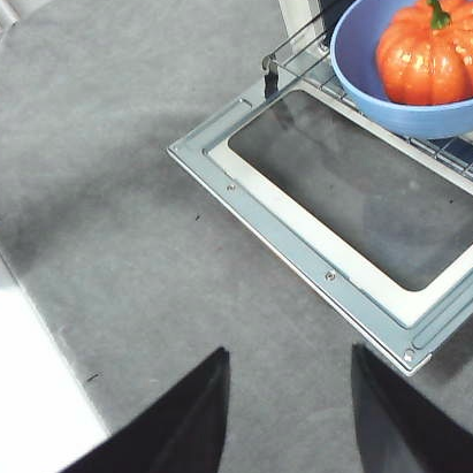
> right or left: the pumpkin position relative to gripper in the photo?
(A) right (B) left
(A)
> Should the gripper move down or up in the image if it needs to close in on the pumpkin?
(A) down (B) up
(B)
